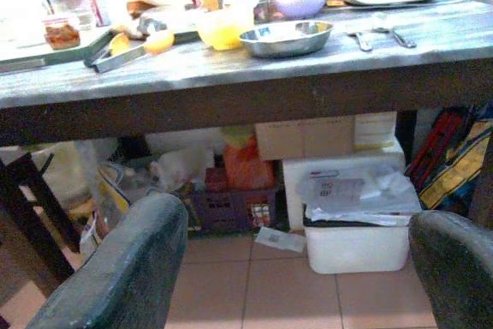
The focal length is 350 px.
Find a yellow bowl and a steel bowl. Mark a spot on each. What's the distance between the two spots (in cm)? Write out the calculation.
Yellow bowl: pixel (221, 26), depth ~ 59.1 cm
Steel bowl: pixel (269, 42), depth ~ 50.4 cm
Gap across the image ~ 10.6 cm
Depth gap = 59.1 - 50.4 = 8.7 cm
Straight-line distance = sqrt(gap across the image**2 + depth gap**2) = sqrt(10.6**2 + 8.7**2) = 13.7 cm
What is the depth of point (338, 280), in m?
1.104
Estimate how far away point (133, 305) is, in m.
0.066
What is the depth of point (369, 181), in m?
1.049
